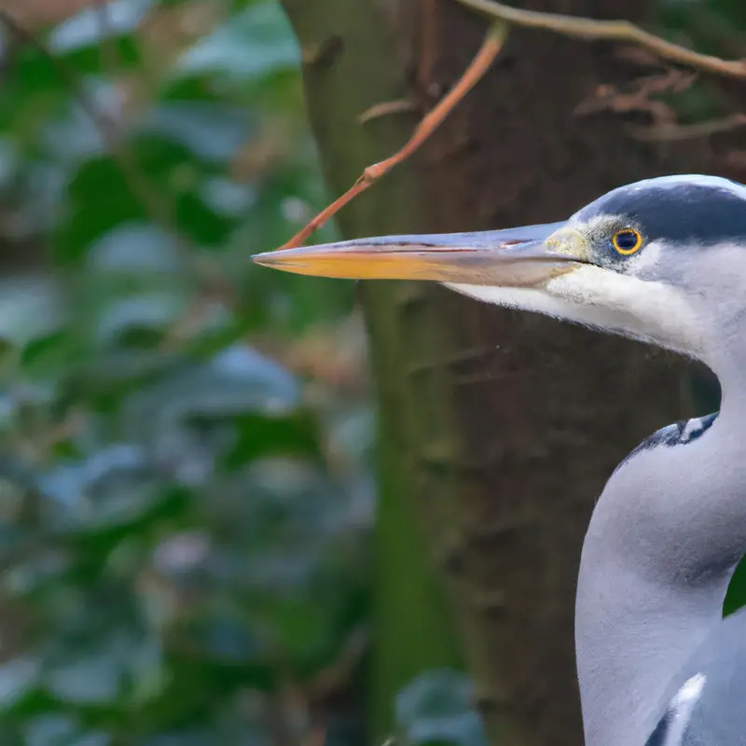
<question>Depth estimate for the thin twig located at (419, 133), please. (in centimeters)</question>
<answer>~71.9 cm</answer>
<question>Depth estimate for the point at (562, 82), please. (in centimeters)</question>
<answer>~84.0 cm</answer>
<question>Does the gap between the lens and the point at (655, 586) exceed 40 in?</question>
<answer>no</answer>
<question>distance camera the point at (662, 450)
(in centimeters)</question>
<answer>~64.8 cm</answer>
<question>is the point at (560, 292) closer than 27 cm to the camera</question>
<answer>no</answer>
